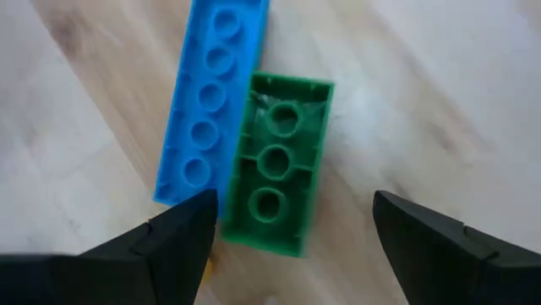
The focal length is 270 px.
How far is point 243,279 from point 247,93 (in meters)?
0.080

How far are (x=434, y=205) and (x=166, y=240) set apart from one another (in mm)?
103

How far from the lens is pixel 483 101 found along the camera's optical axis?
4.34 inches

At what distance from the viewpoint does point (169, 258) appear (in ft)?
0.222

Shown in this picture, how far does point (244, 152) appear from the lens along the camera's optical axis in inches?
4.12

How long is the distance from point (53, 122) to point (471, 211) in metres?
0.198

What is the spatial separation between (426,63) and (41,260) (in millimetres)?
133

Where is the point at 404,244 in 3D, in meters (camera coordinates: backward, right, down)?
(-0.085, 0.042, 0.028)

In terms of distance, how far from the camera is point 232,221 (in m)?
0.104

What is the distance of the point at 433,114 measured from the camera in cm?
11.3

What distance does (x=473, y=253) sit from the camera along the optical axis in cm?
6.0

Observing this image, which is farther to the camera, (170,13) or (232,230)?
(170,13)

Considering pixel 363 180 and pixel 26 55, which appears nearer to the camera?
pixel 363 180

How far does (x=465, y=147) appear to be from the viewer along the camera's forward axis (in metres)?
0.111

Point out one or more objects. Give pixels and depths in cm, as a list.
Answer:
- green block (279, 161): 10.3 cm
- long blue block (211, 101): 11.5 cm

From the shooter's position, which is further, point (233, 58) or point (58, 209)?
point (58, 209)

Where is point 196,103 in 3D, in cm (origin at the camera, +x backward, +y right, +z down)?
(-11.5, -3.1, -2.1)

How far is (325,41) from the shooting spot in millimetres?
121
